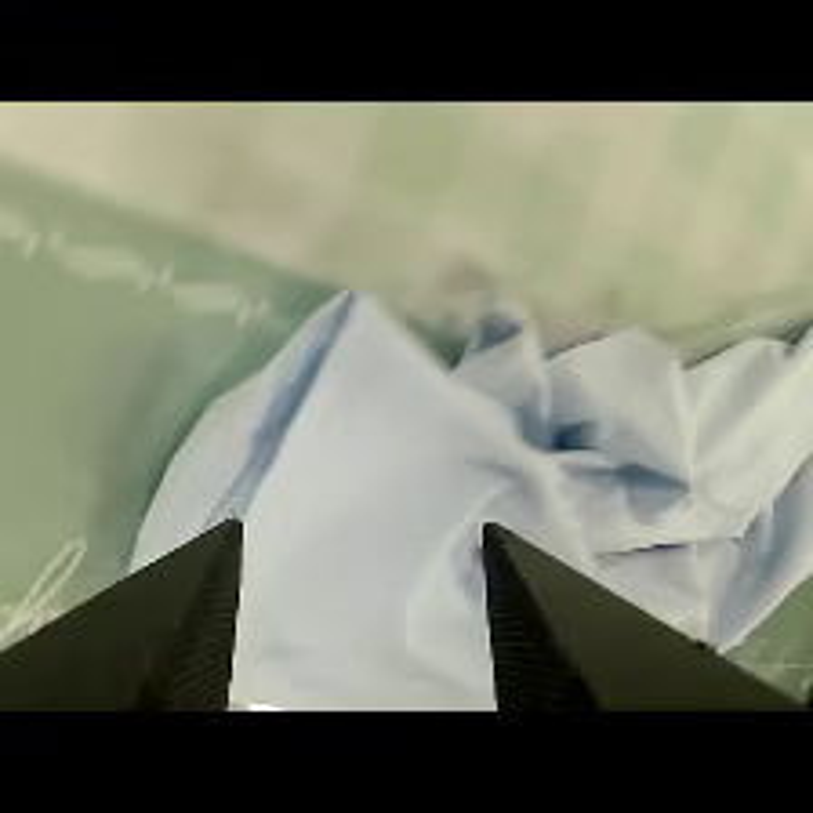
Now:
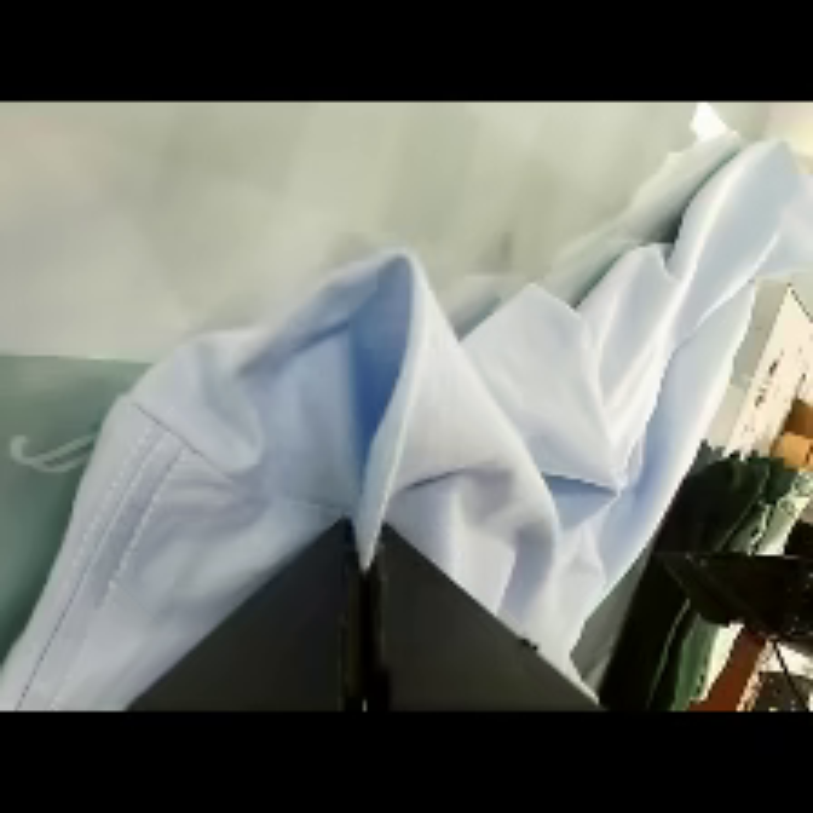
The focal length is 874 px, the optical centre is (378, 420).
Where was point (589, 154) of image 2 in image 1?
[697, 247]
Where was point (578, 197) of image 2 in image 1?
[687, 280]
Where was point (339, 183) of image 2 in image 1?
[475, 210]
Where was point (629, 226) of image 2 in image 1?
[745, 321]
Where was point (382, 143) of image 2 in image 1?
[510, 192]
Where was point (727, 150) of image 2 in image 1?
out of view
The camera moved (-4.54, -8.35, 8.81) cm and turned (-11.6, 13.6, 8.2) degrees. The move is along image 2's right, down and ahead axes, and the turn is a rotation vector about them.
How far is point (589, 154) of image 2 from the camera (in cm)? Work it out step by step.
In image 1: (697, 247)
Lens distortion: small
With the camera's turn undone = (697, 247) rotated by (11.6, -13.6, -8.2) degrees = (450, 37)
Parallax in x = 450 - 589 = -139 px
Pixels from centre = 450 - 378 = 72 px
Depth = (focal length * move right - pixels from centre * move ahead) / parallax = (874 * (-4.54) - 72 * 8.81) / (-139) = (-3967.96 - 634.32) / (-139) = -4602.28 / (-139) = 33.1 cm
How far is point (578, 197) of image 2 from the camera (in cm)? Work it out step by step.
In image 1: (687, 280)
Lens distortion: small
With the camera's turn undone = (687, 280) rotated by (11.6, -13.6, -8.2) degrees = (443, 73)
Parallax in x = 443 - 578 = -135 px
Pixels from centre = 443 - 378 = 65 px
Depth = (focal length * move right - pixels from centre * move ahead) / parallax = (874 * (-4.54) - 65 * 8.81) / (-135) = (-3967.96 - 572.65) / (-135) = -4540.61 / (-135) = 33.6 cm
